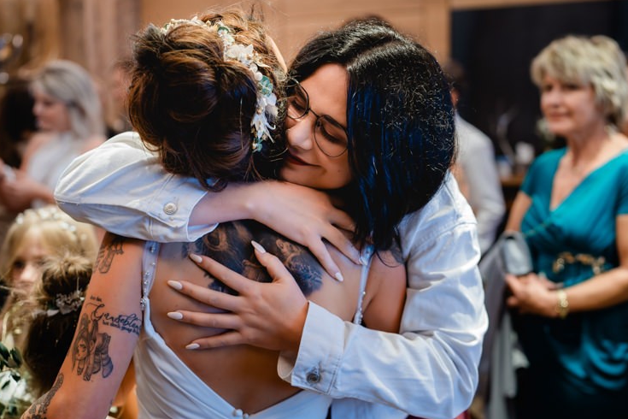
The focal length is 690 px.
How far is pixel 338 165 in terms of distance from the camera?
120cm

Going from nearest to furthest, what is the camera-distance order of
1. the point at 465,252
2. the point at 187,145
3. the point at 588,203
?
the point at 187,145
the point at 465,252
the point at 588,203

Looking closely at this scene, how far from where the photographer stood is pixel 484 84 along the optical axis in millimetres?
5147

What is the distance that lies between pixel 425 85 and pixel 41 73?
8.59 ft

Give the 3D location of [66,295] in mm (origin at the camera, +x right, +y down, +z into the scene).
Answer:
(-492, 170, 1386)

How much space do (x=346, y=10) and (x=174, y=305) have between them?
16.1ft

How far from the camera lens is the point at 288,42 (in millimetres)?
5920

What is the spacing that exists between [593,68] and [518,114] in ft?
8.67

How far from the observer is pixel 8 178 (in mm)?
3064

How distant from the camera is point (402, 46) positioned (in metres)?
1.20

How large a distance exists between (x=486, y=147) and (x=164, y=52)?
2.82 metres

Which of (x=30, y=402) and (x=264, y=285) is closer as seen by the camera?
(x=264, y=285)

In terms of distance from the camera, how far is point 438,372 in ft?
4.03

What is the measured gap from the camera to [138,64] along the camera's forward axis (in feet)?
3.48

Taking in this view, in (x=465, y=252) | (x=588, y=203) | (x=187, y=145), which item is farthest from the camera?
(x=588, y=203)

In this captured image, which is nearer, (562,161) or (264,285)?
(264,285)

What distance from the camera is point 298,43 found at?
4.67ft

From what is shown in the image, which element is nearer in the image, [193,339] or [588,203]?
[193,339]

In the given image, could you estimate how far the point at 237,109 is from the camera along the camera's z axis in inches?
41.2

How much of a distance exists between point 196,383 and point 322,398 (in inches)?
11.3

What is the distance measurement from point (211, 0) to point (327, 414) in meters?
5.29

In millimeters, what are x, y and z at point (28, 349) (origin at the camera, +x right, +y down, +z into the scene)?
(-565, 277, 1384)

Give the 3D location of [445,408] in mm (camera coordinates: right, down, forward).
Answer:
(236, 356, 1250)
